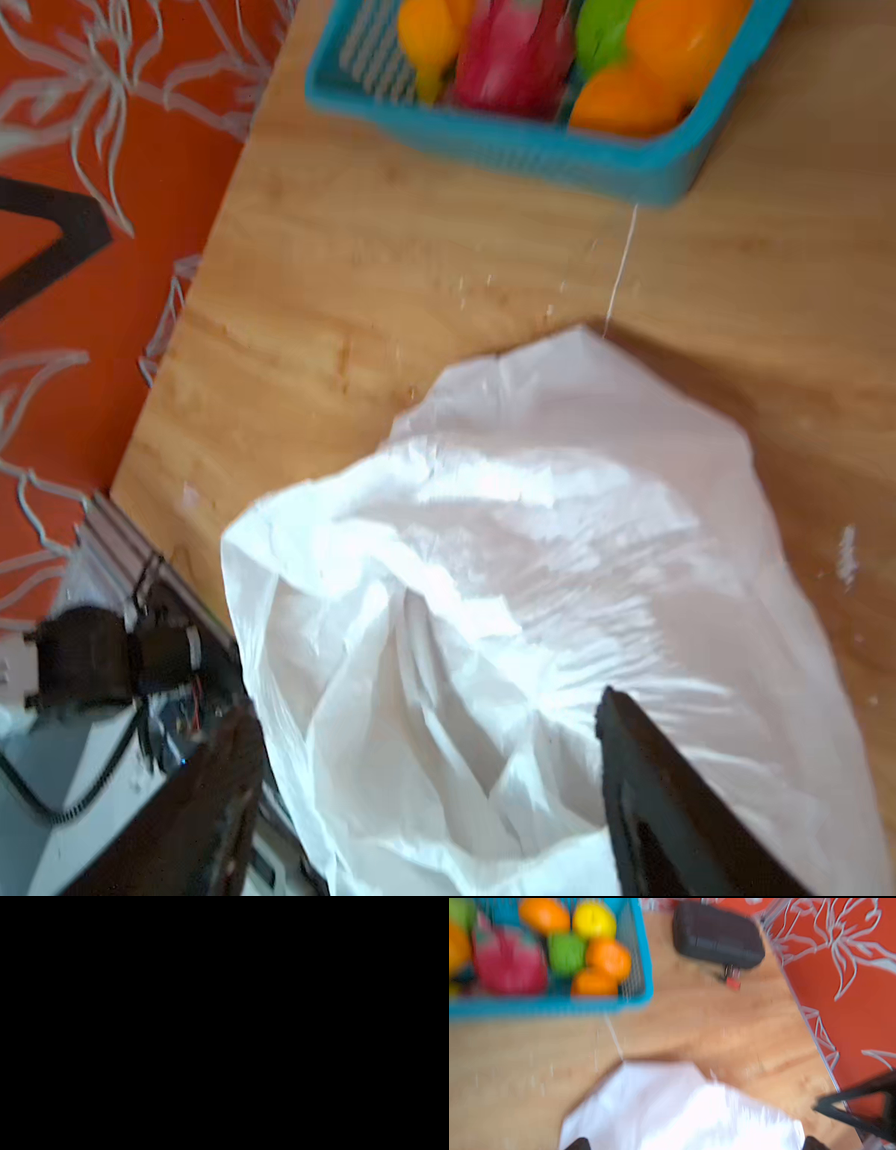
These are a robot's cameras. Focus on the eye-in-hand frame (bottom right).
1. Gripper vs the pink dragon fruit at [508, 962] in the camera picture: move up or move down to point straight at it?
Up.
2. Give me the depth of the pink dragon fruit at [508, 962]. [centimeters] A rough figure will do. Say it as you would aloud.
Twenty-eight centimetres.
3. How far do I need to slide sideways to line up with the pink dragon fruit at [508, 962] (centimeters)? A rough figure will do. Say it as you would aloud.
Left: twenty-four centimetres.
